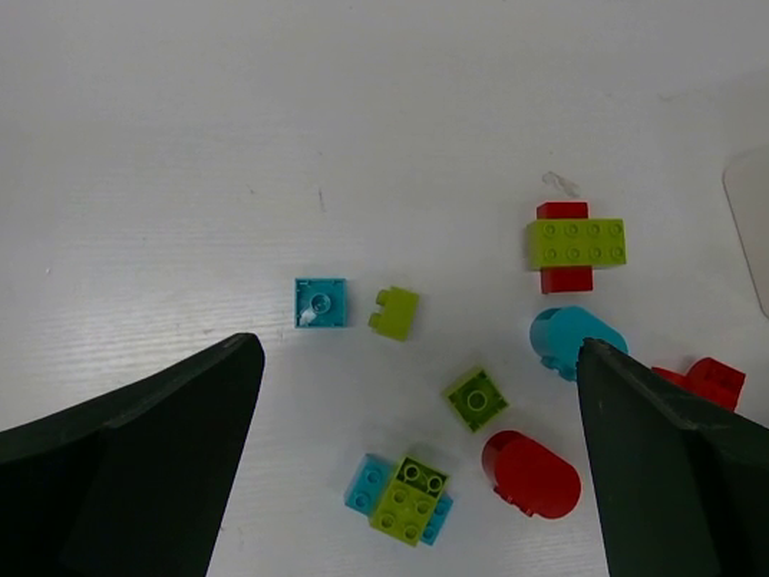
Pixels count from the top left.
(1) Swinging the camera left or right would put the red lego @ [530, 475] farther from the centre of view. Which is it?
Solution: Left.
(2) Which way should the wrist camera pan, right or left, to push the red lego @ [530, 475] out of the image soonest?
Solution: Left.
